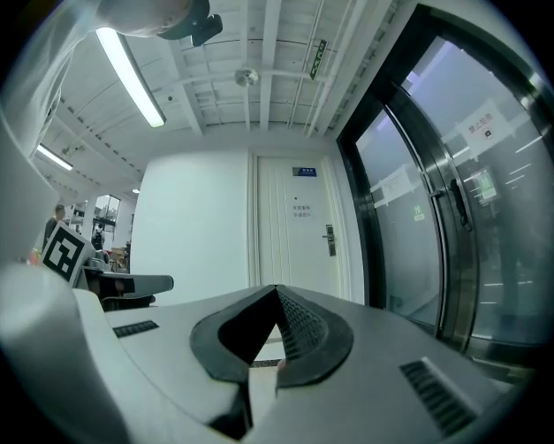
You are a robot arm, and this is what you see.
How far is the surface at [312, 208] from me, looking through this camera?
1.41 m.
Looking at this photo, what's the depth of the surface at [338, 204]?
1.40 m.
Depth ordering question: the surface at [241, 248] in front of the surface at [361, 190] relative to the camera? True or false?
True.
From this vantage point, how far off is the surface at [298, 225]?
1.36 m.
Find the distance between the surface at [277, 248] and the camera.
1.30 m.
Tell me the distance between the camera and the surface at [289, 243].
1.32 m.
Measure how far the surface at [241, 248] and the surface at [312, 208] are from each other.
0.84 m.
